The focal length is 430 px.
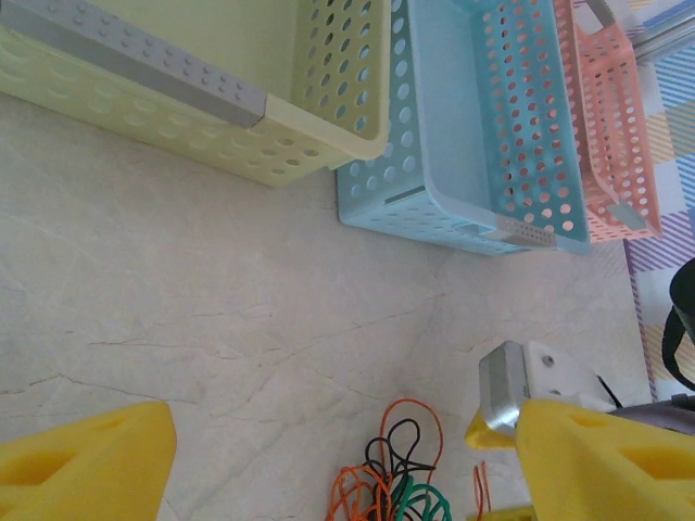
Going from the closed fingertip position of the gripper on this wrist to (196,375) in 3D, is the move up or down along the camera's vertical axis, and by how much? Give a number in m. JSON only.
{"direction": "down", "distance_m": 0.020}

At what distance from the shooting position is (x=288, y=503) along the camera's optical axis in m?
0.224

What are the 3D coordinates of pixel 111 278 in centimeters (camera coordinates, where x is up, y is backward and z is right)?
(-0.7, -19.0, -10.3)

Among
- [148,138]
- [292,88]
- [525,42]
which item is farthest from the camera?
[525,42]

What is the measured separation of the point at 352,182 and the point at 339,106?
0.178 feet

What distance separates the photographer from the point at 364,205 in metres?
0.260

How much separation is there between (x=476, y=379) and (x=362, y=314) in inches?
5.24

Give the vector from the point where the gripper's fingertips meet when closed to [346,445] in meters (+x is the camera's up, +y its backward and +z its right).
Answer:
(-0.075, -0.162, 0.003)

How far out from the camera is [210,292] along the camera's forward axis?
0.218 meters

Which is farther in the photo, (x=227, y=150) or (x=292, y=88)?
(x=292, y=88)

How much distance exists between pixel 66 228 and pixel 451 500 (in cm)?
29.7

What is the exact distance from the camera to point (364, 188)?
260 mm

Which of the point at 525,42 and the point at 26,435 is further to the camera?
the point at 525,42

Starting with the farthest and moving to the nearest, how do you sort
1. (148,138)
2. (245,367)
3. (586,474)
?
(245,367) → (148,138) → (586,474)

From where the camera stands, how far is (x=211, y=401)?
0.208 m

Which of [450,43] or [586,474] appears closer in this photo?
[586,474]

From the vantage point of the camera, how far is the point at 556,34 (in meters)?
0.384

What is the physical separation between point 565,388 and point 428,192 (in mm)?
116

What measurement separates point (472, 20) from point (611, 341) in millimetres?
436

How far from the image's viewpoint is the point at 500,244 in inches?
13.12

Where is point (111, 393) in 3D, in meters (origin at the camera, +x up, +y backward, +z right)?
(-0.056, -0.181, -0.099)

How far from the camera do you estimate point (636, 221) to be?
0.447 meters

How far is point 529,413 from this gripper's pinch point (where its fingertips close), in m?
0.039

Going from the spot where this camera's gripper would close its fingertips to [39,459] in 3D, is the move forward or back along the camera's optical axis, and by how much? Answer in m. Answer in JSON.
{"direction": "back", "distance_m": 0.022}

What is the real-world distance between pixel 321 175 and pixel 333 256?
55 mm

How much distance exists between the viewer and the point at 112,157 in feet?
0.654

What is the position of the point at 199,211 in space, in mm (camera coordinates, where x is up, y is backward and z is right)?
(27, -222, -74)
